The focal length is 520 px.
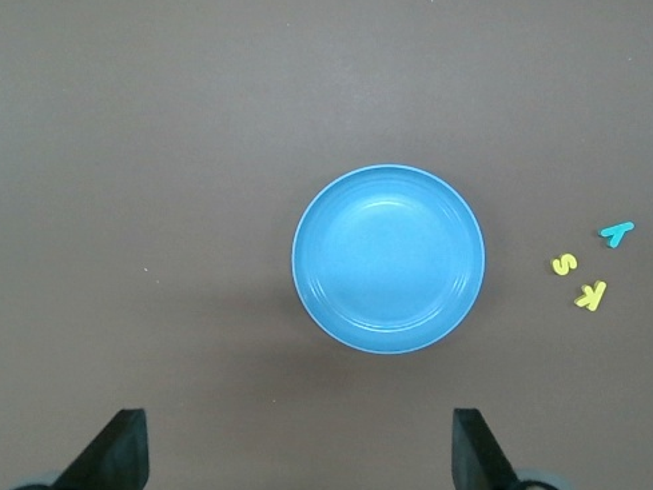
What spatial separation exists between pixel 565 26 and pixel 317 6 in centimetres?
25.7

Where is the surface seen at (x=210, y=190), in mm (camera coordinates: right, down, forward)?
(-124, -59, 553)

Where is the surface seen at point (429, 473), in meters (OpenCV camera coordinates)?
(0.115, 0.255, 0.586)

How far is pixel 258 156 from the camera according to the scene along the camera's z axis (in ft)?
1.79

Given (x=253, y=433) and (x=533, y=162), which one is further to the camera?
(x=253, y=433)

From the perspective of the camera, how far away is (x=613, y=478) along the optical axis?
57.8 centimetres

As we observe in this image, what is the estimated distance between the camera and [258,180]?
550 mm

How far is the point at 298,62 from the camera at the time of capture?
0.53 metres

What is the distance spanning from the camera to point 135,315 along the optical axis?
0.57 m

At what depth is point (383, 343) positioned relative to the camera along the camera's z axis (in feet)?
1.80

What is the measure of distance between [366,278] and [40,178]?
368 mm

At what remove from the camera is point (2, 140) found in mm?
555

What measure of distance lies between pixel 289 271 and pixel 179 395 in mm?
188

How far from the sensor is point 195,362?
57.9cm

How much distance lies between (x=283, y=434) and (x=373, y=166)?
31.3 cm

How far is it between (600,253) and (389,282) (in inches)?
8.96

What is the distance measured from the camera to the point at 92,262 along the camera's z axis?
22.41 inches

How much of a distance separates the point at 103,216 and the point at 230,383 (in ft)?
0.75

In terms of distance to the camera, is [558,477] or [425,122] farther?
[558,477]

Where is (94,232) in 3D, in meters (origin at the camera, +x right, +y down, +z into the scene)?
(-0.253, -0.013, 0.565)

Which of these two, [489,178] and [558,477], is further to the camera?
[558,477]
